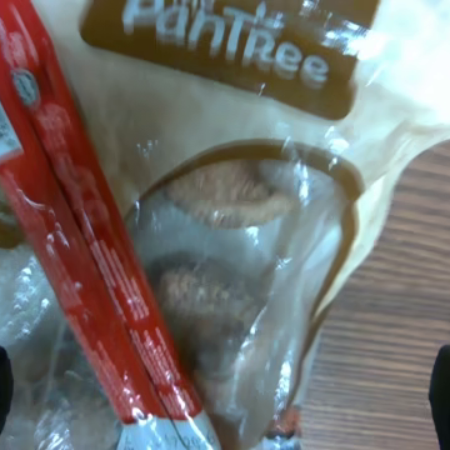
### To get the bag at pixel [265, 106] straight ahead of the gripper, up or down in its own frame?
In the gripper frame, the vertical direction toward the bag at pixel [265, 106] is up.

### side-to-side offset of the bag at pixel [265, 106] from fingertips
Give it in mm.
Roughly 13 millimeters right for the bag at pixel [265, 106].

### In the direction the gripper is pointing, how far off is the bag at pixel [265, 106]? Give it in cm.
Close to 3.2 centimeters.

